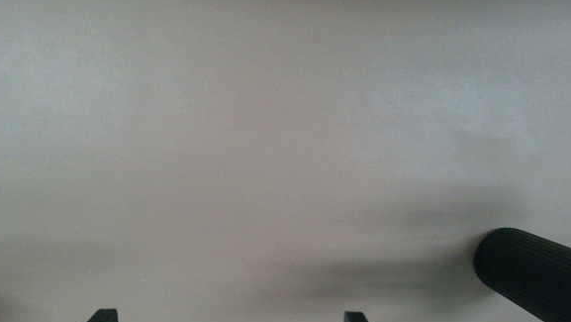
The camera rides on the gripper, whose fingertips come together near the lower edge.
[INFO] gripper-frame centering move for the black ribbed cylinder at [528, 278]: Right by 336 mm; down by 92 mm
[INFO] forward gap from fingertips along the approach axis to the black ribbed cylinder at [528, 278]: 279 mm
